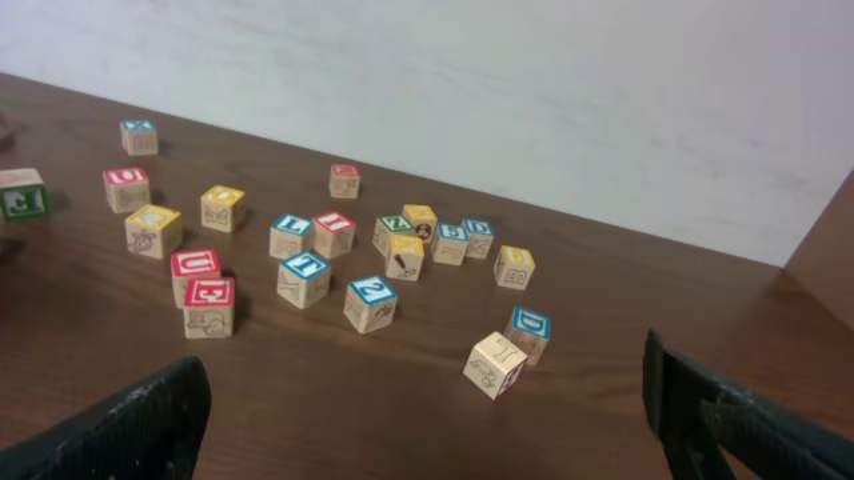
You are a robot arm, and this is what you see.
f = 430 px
Q1. Project the fingertip-to-pale yellow-faced cube at (152, 224) vector onto the approach axis: how long is it?
A1. 9.5in

Q2. How far must I push the gripper forward so the fingertips line up with the blue-lettered cube at (303, 268)?
A2. 8.9in

Q3. Which way should the end effector shift to line up with the blue-lettered cube at (303, 268), left or right?
A3. Left

Q4. Relative to the hand, does the pale yellow-faced cube at (152, 224) fall on the left or right?
A4. Left

